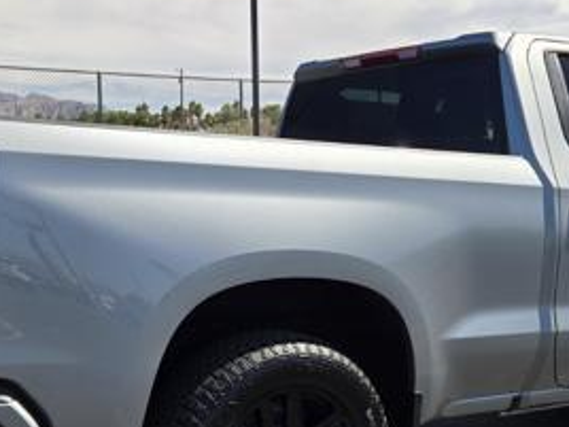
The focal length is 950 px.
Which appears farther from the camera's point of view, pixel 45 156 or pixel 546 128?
pixel 546 128

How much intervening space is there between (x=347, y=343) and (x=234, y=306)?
22.0 inches

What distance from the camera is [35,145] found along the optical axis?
8.58 feet

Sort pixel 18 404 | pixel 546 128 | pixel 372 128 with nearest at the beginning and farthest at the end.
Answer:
pixel 18 404
pixel 546 128
pixel 372 128

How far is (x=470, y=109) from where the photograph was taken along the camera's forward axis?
3930 millimetres

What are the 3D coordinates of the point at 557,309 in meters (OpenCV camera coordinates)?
(1.07, 0.37, 3.64)

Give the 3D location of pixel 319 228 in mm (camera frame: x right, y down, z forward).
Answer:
(115, 50, 3059)

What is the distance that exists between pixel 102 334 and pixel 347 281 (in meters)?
0.85

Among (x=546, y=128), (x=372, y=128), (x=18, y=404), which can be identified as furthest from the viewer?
(x=372, y=128)

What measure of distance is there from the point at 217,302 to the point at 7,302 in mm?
715

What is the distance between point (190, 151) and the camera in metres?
2.85

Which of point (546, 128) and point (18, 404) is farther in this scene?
point (546, 128)

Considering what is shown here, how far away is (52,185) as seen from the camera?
8.59 feet

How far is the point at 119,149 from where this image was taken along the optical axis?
108 inches

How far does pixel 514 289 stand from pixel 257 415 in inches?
44.7

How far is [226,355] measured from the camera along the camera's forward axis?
2.92 metres

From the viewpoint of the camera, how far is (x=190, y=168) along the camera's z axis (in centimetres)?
284

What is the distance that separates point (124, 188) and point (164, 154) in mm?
168

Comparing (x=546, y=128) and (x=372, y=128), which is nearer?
(x=546, y=128)

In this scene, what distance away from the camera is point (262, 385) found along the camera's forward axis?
2.91 metres

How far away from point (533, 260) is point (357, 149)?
2.85 ft

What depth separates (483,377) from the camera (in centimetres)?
350

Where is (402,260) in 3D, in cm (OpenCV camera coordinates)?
(40, 16, 322)
